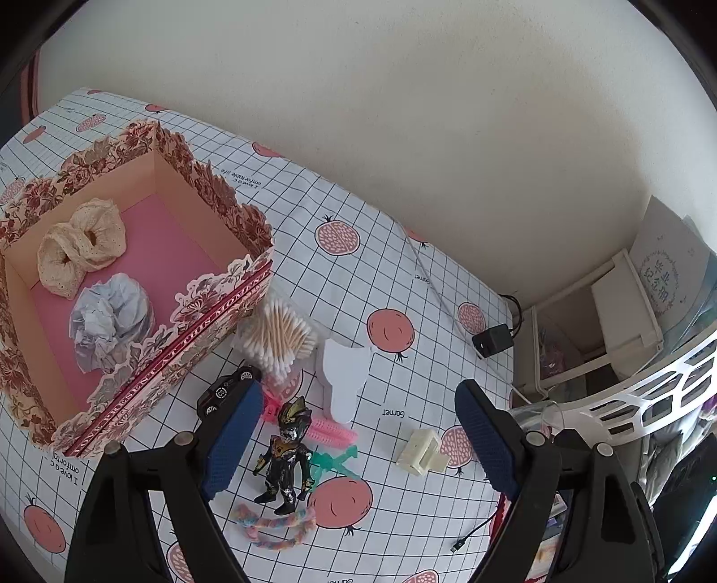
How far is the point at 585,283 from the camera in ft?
1.43

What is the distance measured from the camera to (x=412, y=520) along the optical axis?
24.6 centimetres

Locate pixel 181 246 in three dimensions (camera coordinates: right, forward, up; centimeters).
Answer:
(-19.8, 25.9, 6.9)

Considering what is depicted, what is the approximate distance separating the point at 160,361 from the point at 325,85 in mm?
443

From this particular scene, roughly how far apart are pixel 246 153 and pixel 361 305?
0.31 m

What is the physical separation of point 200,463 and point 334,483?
21.9 cm

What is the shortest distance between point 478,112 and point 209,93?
0.50 meters

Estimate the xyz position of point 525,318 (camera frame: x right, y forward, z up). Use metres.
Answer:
(0.400, 0.566, -0.024)

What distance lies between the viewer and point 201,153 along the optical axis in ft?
1.07

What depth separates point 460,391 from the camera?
102mm

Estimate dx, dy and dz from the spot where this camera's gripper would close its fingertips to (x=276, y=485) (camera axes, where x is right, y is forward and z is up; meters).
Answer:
(-0.068, 0.061, -0.116)

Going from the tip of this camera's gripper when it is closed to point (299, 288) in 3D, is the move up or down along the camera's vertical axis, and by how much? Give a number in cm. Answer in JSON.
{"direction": "up", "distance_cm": 5.7}

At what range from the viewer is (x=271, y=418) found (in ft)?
0.72

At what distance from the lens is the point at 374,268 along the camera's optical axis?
1.246 feet

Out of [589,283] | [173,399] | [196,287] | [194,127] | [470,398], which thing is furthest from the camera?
[589,283]

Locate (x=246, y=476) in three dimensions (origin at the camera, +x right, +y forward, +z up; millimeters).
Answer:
(-101, 203, -153)

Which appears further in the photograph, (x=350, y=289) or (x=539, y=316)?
(x=539, y=316)

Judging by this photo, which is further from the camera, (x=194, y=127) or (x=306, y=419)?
(x=194, y=127)

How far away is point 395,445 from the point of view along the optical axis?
28.1 centimetres

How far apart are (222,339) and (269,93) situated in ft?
1.39

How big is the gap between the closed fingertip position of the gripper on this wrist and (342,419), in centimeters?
14.3

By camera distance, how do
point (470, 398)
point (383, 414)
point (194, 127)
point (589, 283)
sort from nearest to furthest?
point (470, 398), point (383, 414), point (194, 127), point (589, 283)

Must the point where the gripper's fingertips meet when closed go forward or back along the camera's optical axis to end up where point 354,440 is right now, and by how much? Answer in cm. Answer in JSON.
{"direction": "forward", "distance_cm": 11.4}

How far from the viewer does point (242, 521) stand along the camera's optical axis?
167 mm

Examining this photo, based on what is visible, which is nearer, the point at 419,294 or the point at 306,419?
the point at 306,419

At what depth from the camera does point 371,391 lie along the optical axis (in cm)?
29.9

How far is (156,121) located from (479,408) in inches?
14.02
